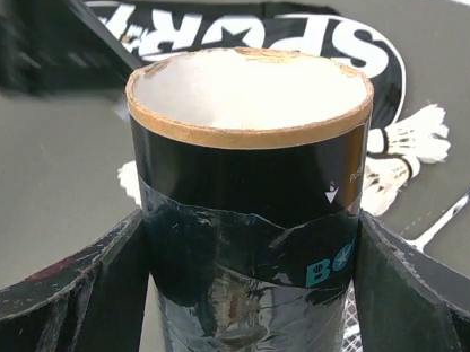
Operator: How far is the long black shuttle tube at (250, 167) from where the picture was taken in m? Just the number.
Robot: 0.096
